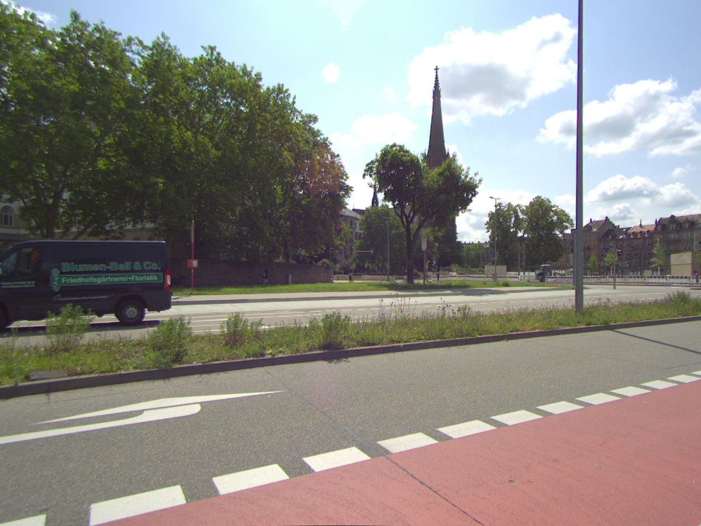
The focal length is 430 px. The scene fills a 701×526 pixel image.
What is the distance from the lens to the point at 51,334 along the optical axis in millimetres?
6213

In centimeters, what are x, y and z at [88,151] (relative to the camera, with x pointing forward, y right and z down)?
(2866, -1766, -719)

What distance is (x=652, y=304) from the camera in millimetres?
14405

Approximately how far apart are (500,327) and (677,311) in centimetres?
791

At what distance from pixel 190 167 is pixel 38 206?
934cm

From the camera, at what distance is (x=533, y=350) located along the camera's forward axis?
754 cm

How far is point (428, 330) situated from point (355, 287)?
17799mm

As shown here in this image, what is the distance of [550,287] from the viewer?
3048 cm

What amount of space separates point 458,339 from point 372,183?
2670cm

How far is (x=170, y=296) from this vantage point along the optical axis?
38.4 ft

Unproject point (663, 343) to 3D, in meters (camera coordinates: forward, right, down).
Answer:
(8.59, 6.11, 1.51)

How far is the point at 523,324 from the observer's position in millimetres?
9926

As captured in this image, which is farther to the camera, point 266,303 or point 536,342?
point 266,303

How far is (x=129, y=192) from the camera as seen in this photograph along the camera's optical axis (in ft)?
93.5

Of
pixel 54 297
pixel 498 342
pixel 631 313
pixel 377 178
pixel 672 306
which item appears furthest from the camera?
pixel 377 178

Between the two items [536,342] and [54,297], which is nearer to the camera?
[536,342]

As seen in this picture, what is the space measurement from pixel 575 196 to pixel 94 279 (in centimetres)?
1306

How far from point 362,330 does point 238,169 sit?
2919 centimetres

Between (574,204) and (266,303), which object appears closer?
(574,204)

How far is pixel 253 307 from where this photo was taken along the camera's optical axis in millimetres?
16718

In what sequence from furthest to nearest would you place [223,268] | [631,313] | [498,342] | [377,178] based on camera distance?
[223,268]
[377,178]
[631,313]
[498,342]

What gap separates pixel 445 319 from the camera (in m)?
9.33

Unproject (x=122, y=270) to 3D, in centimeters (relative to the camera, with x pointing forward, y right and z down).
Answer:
(1102, -590, 19)
